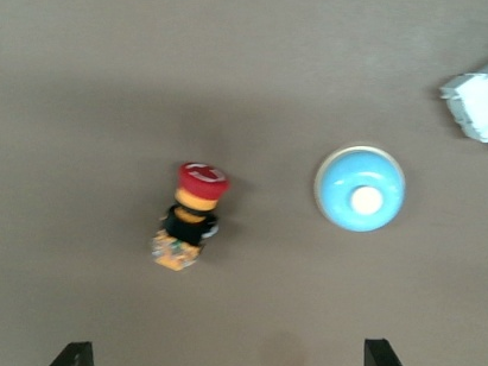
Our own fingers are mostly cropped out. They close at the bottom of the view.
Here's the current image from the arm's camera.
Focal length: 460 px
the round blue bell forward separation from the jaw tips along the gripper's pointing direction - 0.152 m
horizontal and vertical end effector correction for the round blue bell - 0.082 m right / 0.037 m up
